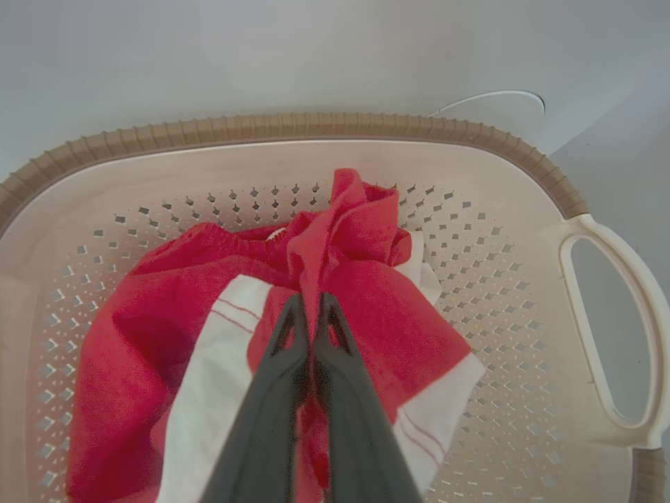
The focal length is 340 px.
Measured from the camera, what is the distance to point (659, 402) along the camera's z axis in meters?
0.143

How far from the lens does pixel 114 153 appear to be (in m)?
0.174

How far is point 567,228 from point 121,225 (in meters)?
0.258

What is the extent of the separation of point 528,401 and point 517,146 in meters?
0.151

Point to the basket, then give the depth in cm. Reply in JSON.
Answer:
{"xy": [267, 130], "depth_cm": 18.0}

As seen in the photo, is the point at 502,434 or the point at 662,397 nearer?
the point at 662,397

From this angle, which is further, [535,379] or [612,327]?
[612,327]

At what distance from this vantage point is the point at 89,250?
0.192 metres

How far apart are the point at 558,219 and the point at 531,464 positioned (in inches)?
5.56

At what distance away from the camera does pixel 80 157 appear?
0.171m

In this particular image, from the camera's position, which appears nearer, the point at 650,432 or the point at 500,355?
the point at 650,432

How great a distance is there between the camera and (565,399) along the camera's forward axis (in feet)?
0.610

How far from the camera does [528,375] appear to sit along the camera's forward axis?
0.207 meters

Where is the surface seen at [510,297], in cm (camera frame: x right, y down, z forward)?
(11.6, 3.1, 22.7)

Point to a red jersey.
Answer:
[356, 223]

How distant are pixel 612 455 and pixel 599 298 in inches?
10.73

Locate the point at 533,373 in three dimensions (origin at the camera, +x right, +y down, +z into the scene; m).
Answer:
(0.120, 0.074, 0.204)

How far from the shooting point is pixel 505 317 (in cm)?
22.9

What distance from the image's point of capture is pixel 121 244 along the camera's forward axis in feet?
0.655
